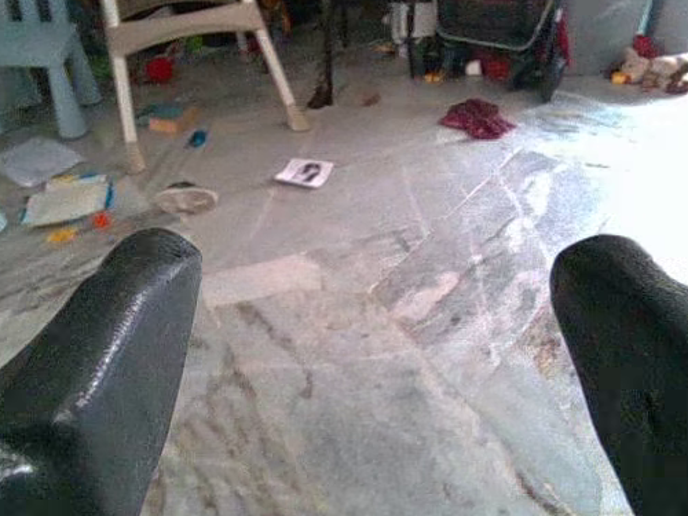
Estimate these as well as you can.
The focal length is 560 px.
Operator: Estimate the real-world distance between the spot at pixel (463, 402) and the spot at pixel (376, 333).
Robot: ~22.1 centimetres
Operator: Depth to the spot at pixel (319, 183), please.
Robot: ~154.7 centimetres
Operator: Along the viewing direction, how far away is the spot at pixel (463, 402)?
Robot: ~102.5 centimetres
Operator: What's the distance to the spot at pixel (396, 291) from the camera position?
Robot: ~123.3 centimetres
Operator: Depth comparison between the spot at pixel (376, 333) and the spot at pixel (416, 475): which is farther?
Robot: the spot at pixel (376, 333)
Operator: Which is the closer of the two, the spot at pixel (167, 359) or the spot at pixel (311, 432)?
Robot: the spot at pixel (167, 359)
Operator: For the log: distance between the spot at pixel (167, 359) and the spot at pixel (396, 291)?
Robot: ~115.9 centimetres
